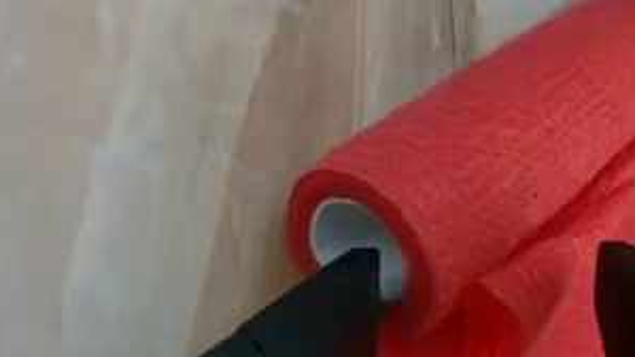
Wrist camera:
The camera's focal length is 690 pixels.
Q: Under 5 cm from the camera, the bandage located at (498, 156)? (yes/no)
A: No
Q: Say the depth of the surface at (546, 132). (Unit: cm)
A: I'd estimate 11.8 cm.
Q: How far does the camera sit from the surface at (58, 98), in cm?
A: 11.7 cm or so.
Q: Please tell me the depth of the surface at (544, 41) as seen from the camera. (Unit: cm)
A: About 13.7 cm.
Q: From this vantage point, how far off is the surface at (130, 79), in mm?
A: Close to 124 mm.
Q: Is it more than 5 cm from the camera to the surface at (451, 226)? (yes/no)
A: Yes
